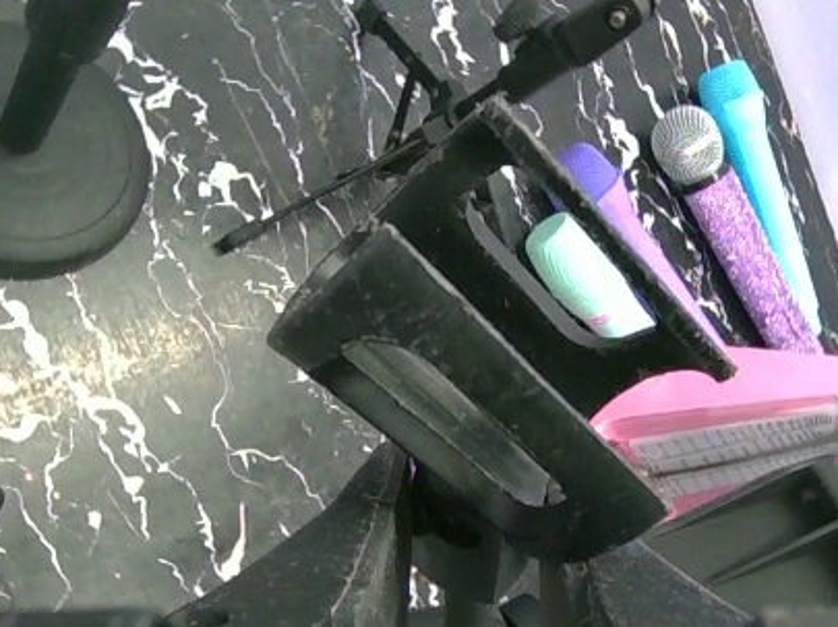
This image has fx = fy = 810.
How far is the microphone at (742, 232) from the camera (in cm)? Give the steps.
Actual span ≈ 4.0 cm
Edges: (712, 248), (760, 223)
Span in pixels = √((760 − 712)² + (248 − 223)²) = 54 px
Distance from the camera = focal length × actual span ÷ span in pixels = 810 × 4.0 ÷ 54 = 60.0 cm
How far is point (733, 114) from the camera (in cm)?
64.4
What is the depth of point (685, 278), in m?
0.624
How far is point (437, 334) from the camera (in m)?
0.095
